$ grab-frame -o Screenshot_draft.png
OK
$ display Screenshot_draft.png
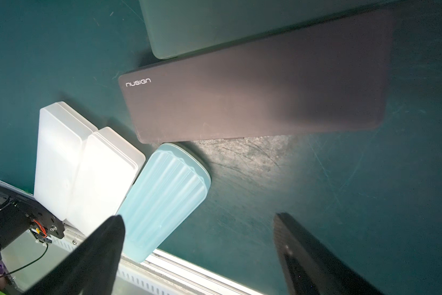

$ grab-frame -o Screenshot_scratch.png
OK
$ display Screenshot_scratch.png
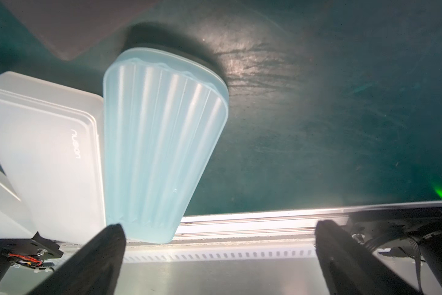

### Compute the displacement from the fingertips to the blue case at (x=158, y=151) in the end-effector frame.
Approximately 0.042 m to the left, 0.006 m up and 0.060 m forward.

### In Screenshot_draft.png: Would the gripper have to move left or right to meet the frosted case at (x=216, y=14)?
Going by the photo, right.

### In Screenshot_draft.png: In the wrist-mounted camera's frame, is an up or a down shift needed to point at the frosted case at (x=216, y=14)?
Go up to aim at the frosted case at (x=216, y=14).

